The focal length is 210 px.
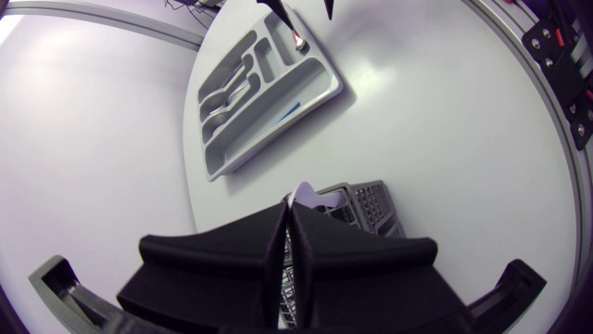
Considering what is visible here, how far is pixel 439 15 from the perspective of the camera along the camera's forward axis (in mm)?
206

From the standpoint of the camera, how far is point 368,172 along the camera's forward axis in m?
0.281

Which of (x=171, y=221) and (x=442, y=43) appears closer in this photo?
(x=442, y=43)

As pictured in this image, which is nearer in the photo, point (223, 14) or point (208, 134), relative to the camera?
point (208, 134)

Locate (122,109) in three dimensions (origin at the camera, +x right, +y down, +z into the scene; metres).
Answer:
(-0.640, -0.164, 0.617)

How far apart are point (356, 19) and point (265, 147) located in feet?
0.996

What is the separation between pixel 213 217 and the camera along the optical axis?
0.548 meters

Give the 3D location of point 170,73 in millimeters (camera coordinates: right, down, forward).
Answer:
(-584, -384, 873)

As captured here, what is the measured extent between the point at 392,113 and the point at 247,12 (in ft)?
1.781

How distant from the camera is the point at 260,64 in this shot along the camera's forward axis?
15.74 inches

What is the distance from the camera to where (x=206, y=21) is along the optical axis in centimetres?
119.2

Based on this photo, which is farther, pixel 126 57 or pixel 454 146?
pixel 126 57

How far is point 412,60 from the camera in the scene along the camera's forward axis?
0.243 metres

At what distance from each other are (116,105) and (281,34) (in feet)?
2.221

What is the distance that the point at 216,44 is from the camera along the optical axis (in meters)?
0.654

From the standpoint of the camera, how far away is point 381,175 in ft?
0.881

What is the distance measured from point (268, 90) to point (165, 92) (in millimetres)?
697

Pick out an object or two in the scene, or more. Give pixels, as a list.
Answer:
- pale handle [304,194]
- organizer [319,93]
